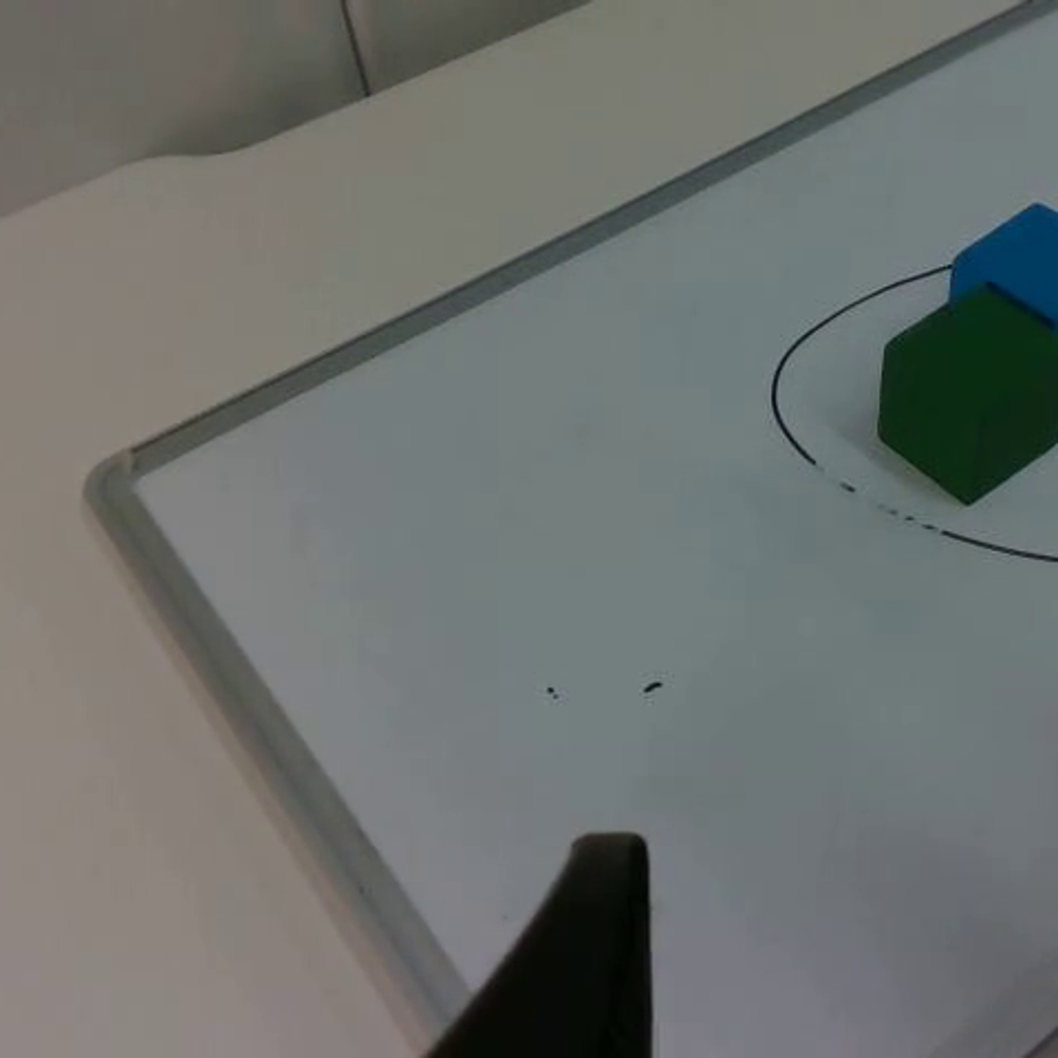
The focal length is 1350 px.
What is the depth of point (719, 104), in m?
0.697
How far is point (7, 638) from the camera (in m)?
0.497
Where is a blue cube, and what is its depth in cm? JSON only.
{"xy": [1043, 263], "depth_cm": 50.6}
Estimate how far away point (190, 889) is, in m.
0.426
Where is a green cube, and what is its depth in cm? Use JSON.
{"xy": [975, 380], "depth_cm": 47.2}
